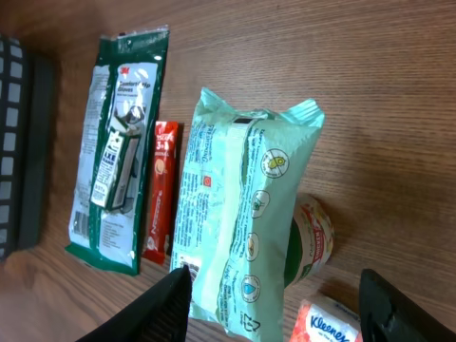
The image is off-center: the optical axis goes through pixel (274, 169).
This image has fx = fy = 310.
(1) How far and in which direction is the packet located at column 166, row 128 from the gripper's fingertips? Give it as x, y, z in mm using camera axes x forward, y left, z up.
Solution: (238, 116, 80)
